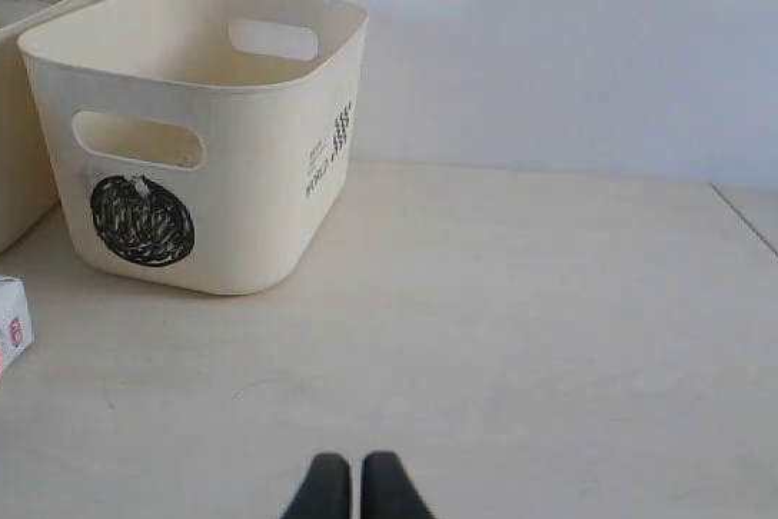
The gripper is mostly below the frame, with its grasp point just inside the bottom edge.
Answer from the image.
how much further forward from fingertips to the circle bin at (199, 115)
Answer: Around 0.290 m forward.
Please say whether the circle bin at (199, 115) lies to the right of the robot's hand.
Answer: no
